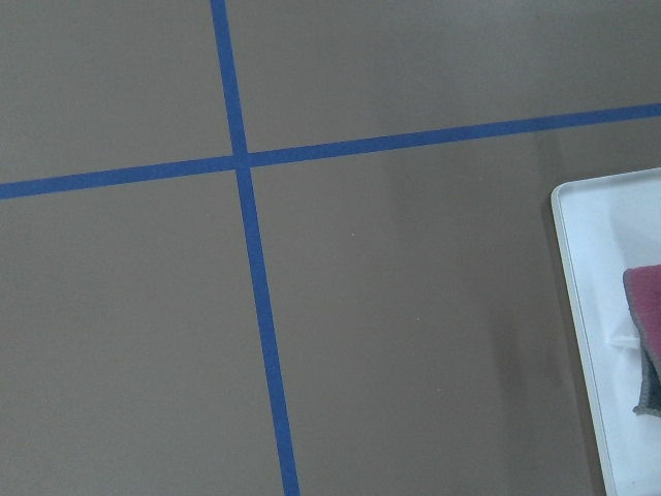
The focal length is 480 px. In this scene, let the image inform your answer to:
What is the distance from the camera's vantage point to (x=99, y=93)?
1.053ft

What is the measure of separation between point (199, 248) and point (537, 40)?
294 mm

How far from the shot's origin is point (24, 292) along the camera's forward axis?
0.306m

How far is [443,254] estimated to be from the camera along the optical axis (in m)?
0.342

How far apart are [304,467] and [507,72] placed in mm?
318

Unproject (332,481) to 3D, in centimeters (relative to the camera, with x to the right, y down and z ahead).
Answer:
(0.1, 15.4, 32.1)

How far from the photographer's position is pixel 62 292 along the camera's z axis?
309 millimetres

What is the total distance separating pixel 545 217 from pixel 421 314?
0.118 m

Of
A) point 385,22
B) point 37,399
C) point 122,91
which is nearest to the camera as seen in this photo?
point 37,399

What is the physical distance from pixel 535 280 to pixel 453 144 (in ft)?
0.379

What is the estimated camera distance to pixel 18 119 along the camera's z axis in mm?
313

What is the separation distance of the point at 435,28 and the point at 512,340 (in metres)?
0.235

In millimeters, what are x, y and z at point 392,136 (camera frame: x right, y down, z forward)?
(44, -82, 344)

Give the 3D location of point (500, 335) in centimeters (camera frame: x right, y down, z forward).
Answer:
(12.1, 6.0, 34.3)

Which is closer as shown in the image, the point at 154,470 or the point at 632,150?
the point at 154,470

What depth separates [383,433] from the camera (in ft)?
1.076

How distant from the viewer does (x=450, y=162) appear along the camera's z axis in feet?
1.142

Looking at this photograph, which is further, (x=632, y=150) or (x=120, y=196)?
(x=632, y=150)

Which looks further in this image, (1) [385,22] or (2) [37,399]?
(1) [385,22]

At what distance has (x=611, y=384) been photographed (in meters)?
0.349

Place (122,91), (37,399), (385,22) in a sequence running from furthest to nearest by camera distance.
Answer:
(385,22) > (122,91) > (37,399)

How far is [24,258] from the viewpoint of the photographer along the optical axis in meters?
0.308

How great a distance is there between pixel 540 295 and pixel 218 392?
237 mm
